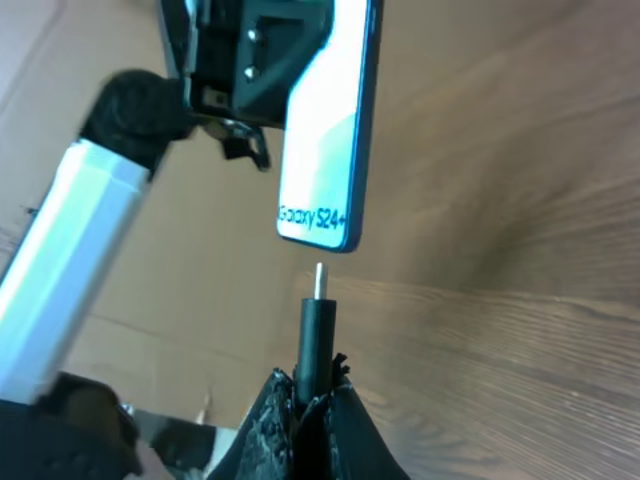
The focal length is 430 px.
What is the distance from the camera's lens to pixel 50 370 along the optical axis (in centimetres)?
29.9

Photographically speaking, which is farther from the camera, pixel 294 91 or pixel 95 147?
pixel 95 147

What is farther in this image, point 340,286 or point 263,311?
point 263,311

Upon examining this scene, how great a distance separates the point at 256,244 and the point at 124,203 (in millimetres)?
698

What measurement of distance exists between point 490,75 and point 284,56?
54.6 centimetres

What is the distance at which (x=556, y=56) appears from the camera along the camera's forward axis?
0.546 metres

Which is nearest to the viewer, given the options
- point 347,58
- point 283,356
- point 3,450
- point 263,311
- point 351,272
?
point 347,58

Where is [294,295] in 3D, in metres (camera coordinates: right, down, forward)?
(-0.061, 0.130, 1.019)

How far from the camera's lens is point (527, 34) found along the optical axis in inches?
24.06

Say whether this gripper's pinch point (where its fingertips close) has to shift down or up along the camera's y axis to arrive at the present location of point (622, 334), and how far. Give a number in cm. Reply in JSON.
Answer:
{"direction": "down", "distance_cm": 4.4}

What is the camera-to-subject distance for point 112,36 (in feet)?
2.825

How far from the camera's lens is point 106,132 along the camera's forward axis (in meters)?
0.294

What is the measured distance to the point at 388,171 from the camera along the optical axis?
0.833m

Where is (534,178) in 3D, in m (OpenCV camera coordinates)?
(0.252, -0.073, 0.507)

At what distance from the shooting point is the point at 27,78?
2.675 feet

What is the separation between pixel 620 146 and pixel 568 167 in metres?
0.054

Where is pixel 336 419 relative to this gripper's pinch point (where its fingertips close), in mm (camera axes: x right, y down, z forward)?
(3, -5, -24)

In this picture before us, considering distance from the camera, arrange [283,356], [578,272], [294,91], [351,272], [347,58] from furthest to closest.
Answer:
1. [283,356]
2. [351,272]
3. [578,272]
4. [294,91]
5. [347,58]

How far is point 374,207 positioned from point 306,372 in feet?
2.493

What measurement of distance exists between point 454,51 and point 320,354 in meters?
0.726

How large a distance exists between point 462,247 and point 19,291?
18.98 inches

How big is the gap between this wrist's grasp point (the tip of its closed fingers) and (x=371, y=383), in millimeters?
574

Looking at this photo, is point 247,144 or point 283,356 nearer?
point 247,144

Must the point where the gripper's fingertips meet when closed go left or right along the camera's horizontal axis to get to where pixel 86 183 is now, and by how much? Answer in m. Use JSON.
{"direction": "left", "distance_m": 0.159}

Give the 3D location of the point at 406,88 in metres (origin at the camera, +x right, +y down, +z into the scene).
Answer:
(0.168, -0.295, 0.843)

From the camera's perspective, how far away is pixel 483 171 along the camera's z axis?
0.591 meters

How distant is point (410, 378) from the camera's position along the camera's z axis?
0.567m
